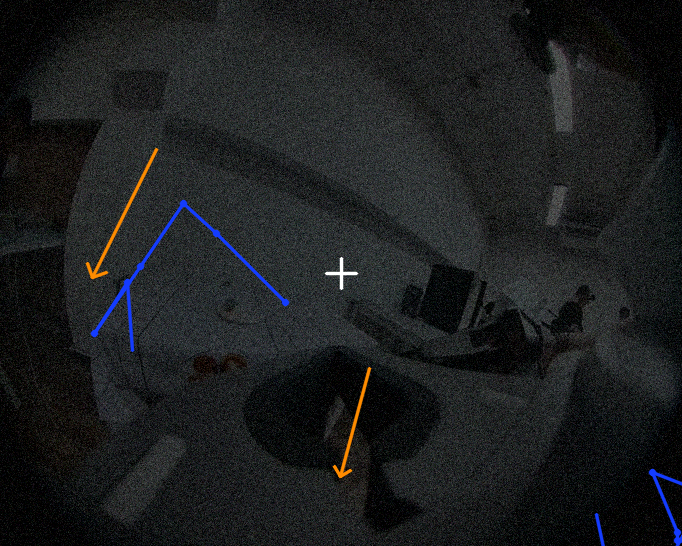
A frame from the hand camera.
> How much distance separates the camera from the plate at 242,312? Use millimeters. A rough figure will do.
416mm.
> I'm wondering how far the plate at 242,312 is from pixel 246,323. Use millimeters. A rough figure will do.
54mm.
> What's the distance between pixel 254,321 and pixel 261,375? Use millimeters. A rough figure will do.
400mm.
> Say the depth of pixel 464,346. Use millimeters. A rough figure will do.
143mm.
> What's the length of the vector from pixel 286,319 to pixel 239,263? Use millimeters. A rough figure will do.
330mm.
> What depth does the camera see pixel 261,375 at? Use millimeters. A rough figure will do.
66mm.
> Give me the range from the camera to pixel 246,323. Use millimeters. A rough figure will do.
380mm.
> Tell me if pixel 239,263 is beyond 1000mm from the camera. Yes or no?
No.
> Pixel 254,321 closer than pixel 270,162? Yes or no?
Yes.
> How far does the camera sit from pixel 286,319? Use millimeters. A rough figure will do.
490mm.
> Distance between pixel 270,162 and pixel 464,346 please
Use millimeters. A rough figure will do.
810mm.
